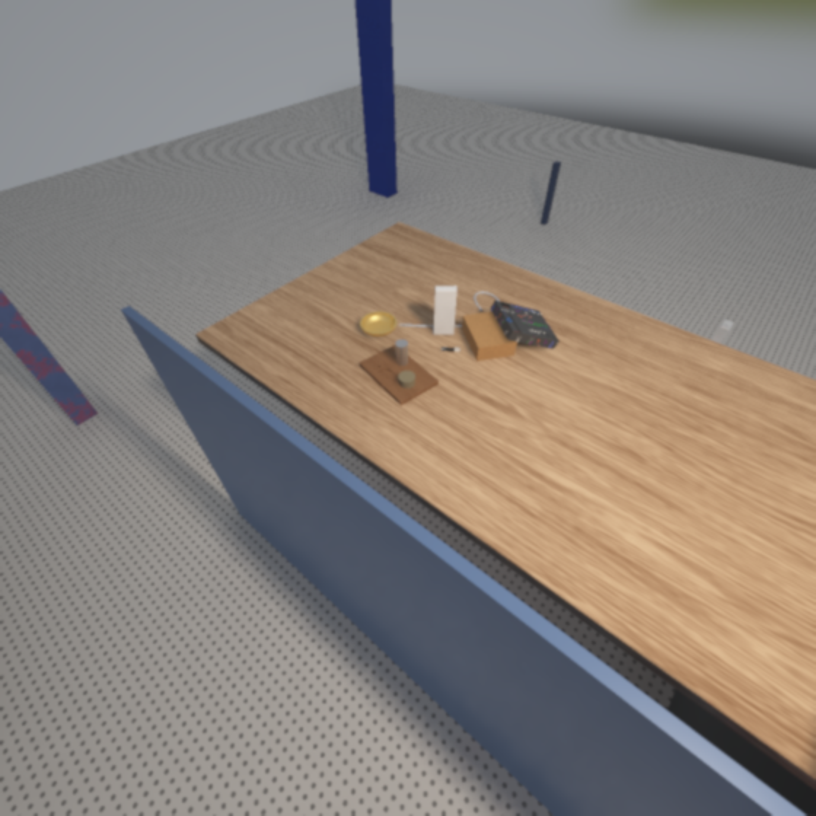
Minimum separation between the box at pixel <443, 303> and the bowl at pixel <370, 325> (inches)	3.7
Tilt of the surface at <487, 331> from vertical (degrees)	90
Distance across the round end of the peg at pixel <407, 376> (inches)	1.5
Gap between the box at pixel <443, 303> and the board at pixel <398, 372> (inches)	4.1
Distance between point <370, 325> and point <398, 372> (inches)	7.7
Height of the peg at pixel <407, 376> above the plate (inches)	0.7
